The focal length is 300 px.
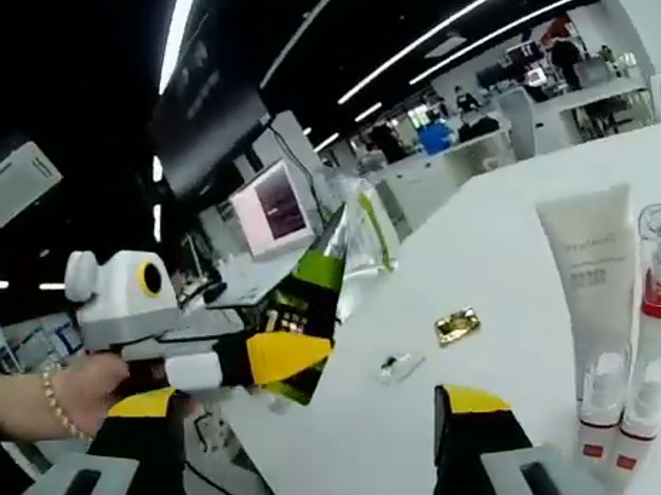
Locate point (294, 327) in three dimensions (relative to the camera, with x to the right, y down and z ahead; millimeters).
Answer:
(-22, 49, 180)

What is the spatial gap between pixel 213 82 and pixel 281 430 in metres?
0.757

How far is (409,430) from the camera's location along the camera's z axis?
0.269 metres

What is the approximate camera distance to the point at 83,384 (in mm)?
150

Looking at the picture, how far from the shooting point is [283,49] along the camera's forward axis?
304.5cm

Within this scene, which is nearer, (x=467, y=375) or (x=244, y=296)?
(x=467, y=375)

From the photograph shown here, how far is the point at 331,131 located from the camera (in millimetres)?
5232

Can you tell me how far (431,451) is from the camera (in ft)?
0.748

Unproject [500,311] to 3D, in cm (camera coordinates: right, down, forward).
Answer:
(23.3, 8.4, 36.0)

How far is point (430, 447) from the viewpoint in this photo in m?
0.234

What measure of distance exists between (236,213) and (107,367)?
883 mm

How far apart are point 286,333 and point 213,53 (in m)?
0.721

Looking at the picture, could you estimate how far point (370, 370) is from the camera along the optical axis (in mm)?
408

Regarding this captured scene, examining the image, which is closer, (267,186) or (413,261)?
(413,261)

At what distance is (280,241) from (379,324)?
1.488 ft

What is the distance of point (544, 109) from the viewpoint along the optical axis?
1856 mm

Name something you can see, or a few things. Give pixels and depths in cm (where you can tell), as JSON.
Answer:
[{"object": "clear cap", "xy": [606, 381]}, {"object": "table", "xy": [427, 487], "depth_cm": 19.1}, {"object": "bead bracelet", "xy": [56, 408]}]

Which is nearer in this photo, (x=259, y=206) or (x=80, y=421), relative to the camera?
(x=80, y=421)
